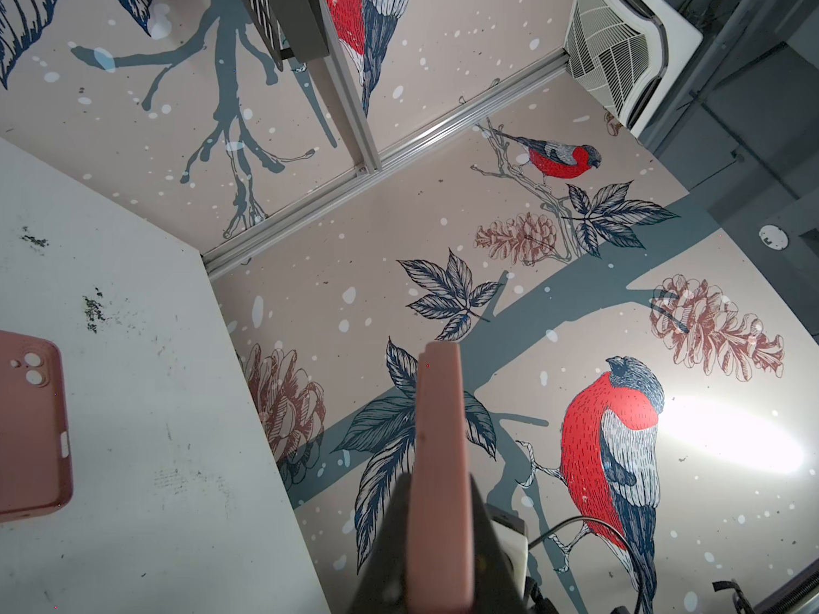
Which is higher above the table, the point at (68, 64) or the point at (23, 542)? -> point at (68, 64)
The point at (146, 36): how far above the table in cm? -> 20.1
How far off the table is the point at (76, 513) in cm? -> 0.0
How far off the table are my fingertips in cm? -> 31.2
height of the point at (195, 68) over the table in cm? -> 22.3
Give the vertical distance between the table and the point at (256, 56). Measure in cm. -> 30.4
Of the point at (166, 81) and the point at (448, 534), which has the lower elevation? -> point at (166, 81)
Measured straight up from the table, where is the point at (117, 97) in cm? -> 11.9
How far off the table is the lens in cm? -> 33.0
